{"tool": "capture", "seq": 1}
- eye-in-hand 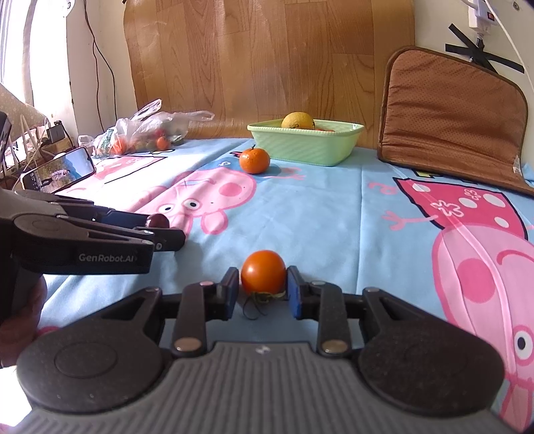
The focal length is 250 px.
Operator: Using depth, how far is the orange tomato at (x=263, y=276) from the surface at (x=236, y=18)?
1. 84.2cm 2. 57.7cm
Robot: 2. 57.7cm
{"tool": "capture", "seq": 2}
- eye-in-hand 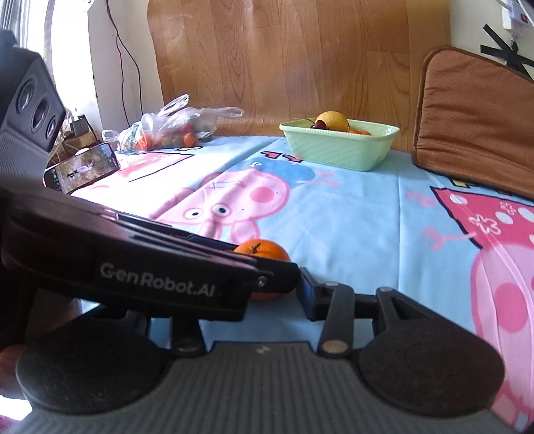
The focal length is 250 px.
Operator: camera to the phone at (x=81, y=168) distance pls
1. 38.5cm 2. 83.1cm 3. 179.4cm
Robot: 1. 38.5cm
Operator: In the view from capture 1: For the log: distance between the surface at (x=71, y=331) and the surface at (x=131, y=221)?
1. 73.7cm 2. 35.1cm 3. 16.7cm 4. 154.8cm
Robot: 3. 16.7cm
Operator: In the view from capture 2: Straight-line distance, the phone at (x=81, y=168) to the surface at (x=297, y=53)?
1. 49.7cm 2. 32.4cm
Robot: 1. 49.7cm
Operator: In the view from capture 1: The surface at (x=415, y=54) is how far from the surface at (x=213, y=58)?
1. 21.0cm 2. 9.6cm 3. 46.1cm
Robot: 3. 46.1cm
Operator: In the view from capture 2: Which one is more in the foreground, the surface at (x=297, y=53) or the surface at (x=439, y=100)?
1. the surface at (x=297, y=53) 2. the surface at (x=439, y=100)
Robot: 2. the surface at (x=439, y=100)
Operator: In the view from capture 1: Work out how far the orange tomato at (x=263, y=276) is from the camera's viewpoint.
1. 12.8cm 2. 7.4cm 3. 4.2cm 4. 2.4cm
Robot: 1. 12.8cm
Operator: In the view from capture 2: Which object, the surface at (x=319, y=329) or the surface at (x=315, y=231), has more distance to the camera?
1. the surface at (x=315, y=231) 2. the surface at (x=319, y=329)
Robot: 1. the surface at (x=315, y=231)
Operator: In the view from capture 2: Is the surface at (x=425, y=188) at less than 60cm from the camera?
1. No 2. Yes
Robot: 2. Yes
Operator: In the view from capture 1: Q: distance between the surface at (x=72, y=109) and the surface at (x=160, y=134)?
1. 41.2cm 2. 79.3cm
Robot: 1. 41.2cm
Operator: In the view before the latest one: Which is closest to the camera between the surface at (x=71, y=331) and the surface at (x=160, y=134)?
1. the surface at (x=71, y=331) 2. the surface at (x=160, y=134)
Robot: 1. the surface at (x=71, y=331)
